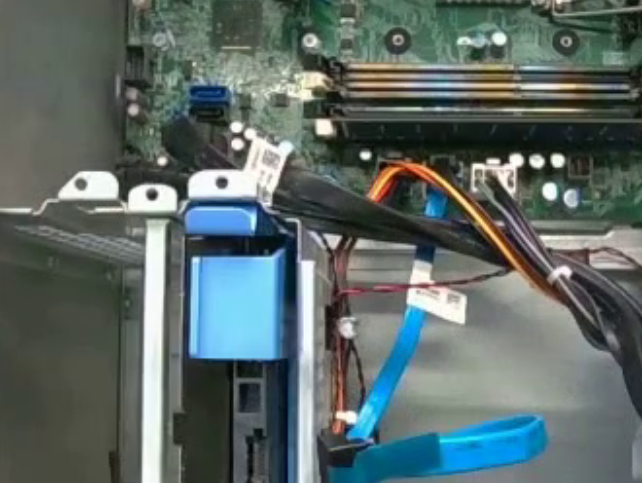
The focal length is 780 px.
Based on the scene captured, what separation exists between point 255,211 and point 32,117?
0.315ft

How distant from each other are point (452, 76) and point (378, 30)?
0.04m

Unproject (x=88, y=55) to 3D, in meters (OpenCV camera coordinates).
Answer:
(-0.087, -0.070, 0.311)

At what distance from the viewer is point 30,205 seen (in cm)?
24.8

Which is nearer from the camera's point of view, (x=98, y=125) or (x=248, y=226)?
(x=248, y=226)

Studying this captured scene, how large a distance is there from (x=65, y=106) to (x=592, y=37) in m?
0.22

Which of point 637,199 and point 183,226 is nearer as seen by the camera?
point 183,226

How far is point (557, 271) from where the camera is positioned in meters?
0.27

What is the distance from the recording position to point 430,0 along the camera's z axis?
35.0 cm

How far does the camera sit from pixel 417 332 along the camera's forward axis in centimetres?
28.0

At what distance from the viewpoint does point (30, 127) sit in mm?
254

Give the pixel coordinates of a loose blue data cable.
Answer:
(440, 452)

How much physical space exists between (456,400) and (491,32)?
0.17 meters

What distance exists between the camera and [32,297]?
0.27 m

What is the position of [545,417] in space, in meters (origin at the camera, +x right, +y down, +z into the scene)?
(0.102, 0.080, 0.337)

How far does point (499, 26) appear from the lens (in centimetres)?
34.5

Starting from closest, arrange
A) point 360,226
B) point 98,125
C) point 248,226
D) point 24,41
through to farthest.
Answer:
point 248,226 → point 24,41 → point 360,226 → point 98,125

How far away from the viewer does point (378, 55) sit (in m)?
0.35
